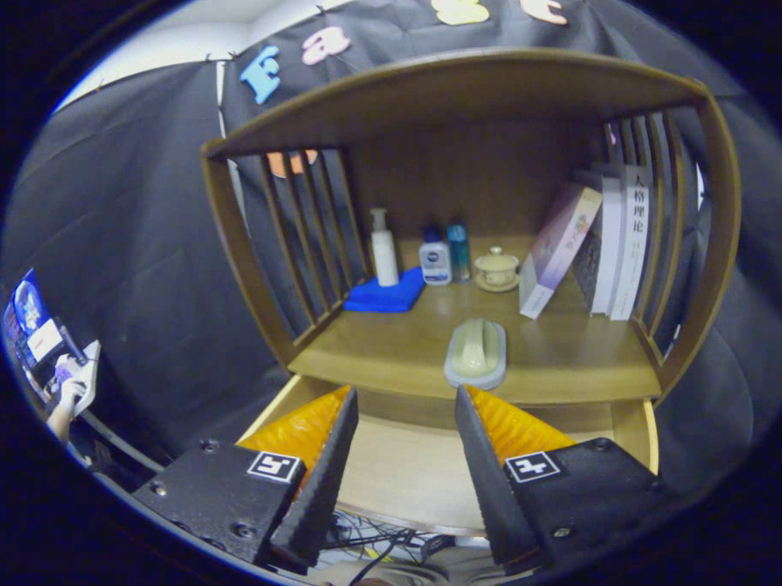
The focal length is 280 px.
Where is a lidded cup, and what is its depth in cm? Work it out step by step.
Position in the image: (497, 268)
Opposite edges: (473, 269), (517, 269)
Size in pixels = 517 - 473 = 44 px
Actual size ≈ 8.3 cm
Depth = focal length * actual size / size in pixels = 280 * 8.3 / 44 = 52.8 cm
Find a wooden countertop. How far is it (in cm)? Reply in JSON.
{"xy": [568, 363], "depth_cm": 30.5}
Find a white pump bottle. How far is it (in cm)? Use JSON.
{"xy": [383, 248], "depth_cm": 57.3}
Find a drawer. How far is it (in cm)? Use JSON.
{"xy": [413, 474], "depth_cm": 29.2}
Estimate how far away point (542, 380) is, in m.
0.290
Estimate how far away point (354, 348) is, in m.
0.422
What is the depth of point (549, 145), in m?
0.407
